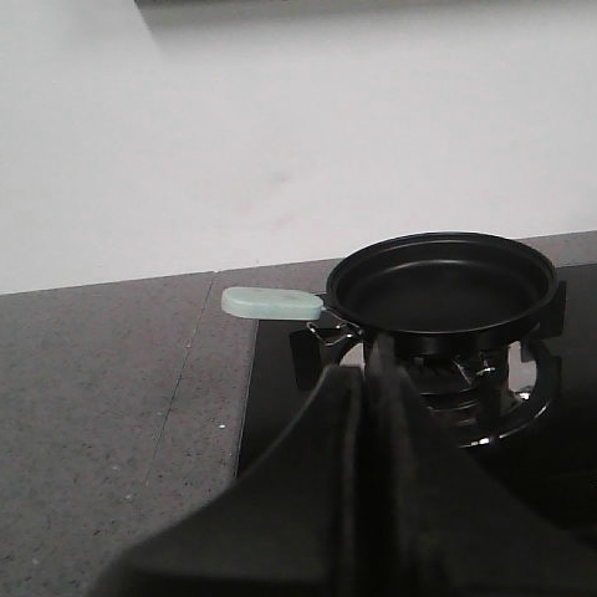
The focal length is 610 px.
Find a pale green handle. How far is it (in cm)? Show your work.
Pixel: (253, 304)
Endpoints: (221, 302), (322, 305)
Span in pixels = sqrt((322 - 221)**2 + (305 - 302)**2) = 101 px
True span ~ 6.2 cm
Distance = focal length * true span / span in pixels = 610 * 6.2 / 101 = 37.4 cm
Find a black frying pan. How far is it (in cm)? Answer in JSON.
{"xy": [449, 292], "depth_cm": 47.8}
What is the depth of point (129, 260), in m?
0.70
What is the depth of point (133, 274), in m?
0.71
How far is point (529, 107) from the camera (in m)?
0.67
